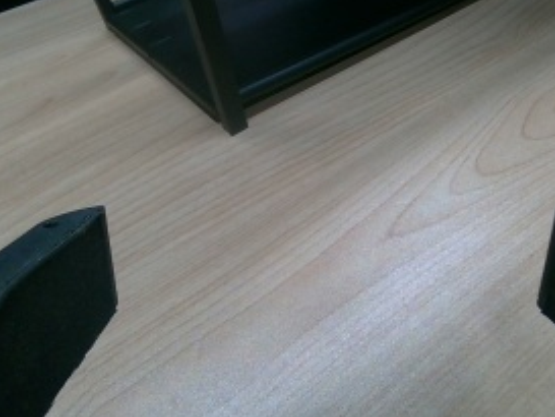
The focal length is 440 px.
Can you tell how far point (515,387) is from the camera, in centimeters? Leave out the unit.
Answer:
8.2
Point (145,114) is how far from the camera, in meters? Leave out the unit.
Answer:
0.173
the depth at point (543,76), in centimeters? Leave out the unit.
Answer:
14.8
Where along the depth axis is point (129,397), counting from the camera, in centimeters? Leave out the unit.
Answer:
9.3
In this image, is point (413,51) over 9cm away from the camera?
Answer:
yes
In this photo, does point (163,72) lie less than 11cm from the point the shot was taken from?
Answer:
no
